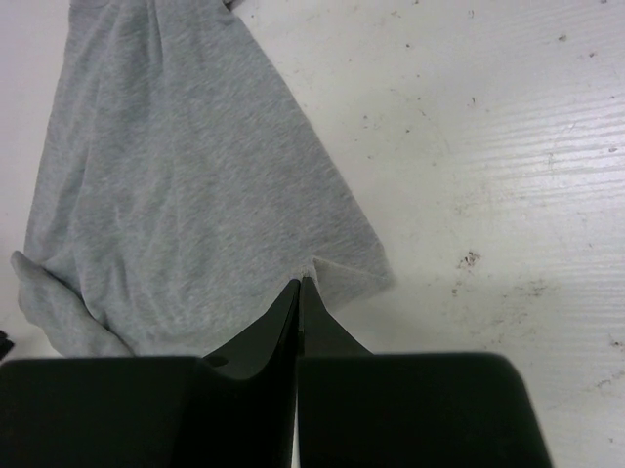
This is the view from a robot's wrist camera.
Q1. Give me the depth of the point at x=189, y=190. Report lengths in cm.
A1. 28.8 centimeters

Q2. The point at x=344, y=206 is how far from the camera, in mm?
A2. 226 millimeters

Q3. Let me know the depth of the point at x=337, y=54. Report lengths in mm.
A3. 230 millimeters

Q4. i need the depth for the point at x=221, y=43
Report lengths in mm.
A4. 278 millimeters

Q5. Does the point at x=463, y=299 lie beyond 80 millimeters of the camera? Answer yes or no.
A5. Yes

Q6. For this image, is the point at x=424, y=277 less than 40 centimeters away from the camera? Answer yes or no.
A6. Yes

